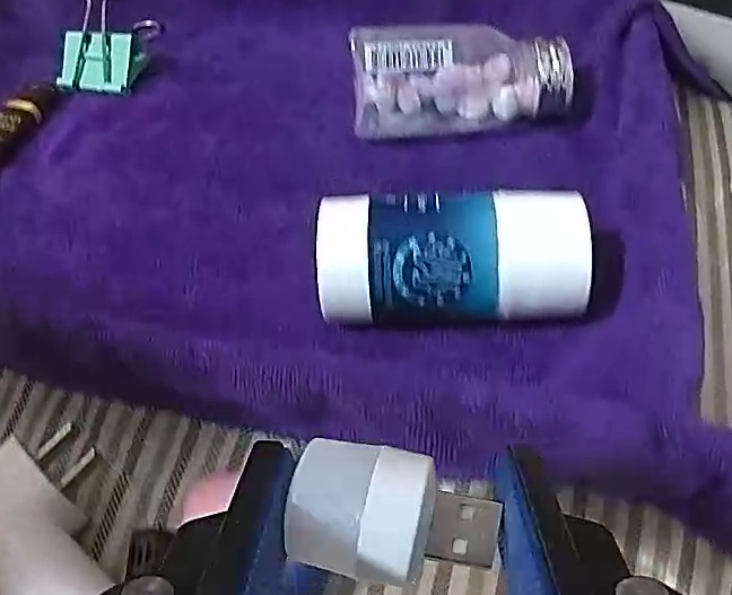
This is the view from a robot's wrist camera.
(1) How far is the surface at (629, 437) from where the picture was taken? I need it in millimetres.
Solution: Approximately 147 mm.
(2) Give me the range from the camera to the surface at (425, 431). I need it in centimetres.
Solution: Approximately 16.3 cm.
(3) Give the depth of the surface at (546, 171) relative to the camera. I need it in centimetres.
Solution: Approximately 23.9 cm.
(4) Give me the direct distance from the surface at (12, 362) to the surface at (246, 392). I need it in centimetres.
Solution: Approximately 8.7 cm.
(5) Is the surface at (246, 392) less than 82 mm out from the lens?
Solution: No.
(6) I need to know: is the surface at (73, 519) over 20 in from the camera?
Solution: No.
